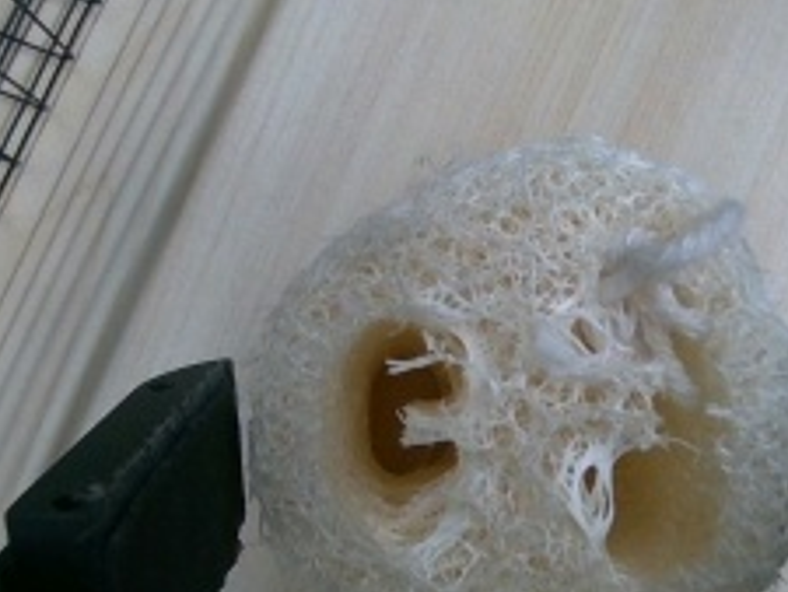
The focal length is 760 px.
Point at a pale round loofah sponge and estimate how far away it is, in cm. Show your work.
Pixel: (530, 418)
Edges: (278, 542), (773, 311)
Size in the image = sqrt((773 - 278)^2 + (542 - 311)^2) = 546 px
True size ≈ 5.9 cm
Distance from the camera = focal length * true size / size in the image = 760 * 5.9 / 546 = 8.2 cm
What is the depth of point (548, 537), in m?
0.083
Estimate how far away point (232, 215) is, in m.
0.164
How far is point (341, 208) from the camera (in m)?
0.164
